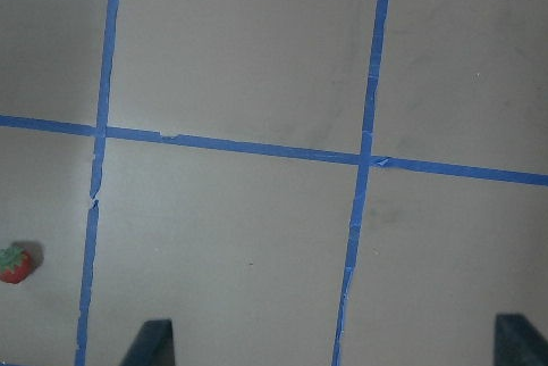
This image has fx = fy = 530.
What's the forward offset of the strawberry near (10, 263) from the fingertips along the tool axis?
0.297 meters

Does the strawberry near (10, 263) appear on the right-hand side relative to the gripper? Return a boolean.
false

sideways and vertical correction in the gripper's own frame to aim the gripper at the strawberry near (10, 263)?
left: 0.264 meters / down: 0.084 meters

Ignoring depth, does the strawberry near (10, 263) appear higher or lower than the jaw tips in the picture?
higher

